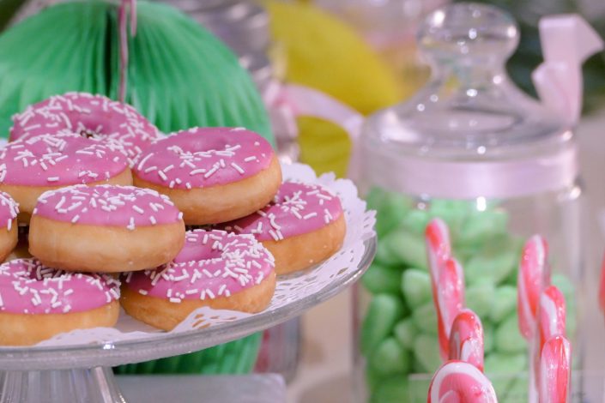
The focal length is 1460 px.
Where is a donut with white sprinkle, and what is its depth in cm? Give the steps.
Location: (105, 228)
Opposite edges: (29, 228), (184, 230)
Size in the image = √((184 - 29)² + (230 - 228)²) = 155 px
Actual size ≈ 7.1 cm
Depth = focal length × actual size / size in the image = 1460 × 7.1 / 155 = 66.9 cm
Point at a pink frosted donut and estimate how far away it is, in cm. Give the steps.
Location: (202, 279)
Opposite edges: (123, 302), (272, 261)
Size in the image = √((272 - 123)² + (302 - 261)²) = 155 px
Actual size ≈ 7.3 cm
Depth = focal length × actual size / size in the image = 1460 × 7.3 / 155 = 68.8 cm
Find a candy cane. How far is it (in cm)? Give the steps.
Location: (531, 283)
Opposite edges: (524, 337), (537, 235)
Size in the image = √((537 - 524)² + (337 - 235)²) = 103 px
Actual size ≈ 5.4 cm
Depth = focal length × actual size / size in the image = 1460 × 5.4 / 103 = 76.5 cm
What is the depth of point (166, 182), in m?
0.724
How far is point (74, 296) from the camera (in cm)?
66.1
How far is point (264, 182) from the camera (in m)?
0.736
